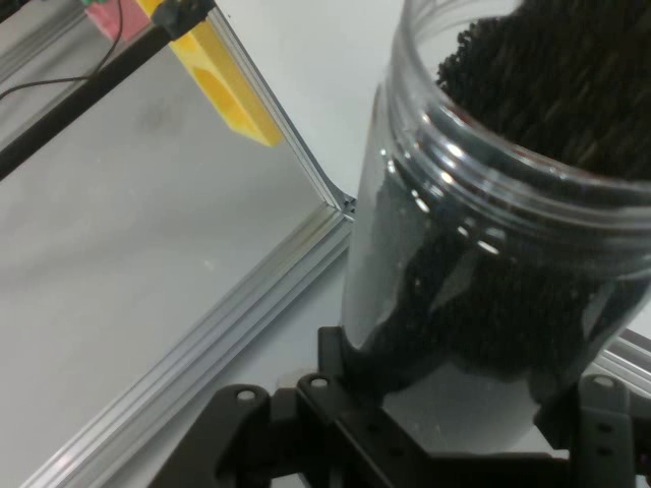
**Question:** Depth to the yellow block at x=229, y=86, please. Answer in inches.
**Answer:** Somewhere near 33.2 in.

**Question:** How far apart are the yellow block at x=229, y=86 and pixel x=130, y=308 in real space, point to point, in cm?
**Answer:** Approximately 44.4 cm.

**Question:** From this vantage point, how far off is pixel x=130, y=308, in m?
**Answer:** It's roughly 1.066 m from the lens.

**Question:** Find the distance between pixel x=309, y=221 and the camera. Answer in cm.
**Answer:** 96.6 cm from the camera.

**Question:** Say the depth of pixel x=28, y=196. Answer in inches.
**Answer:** That's 55.4 in.

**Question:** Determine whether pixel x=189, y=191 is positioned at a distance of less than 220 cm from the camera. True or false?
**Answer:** True.

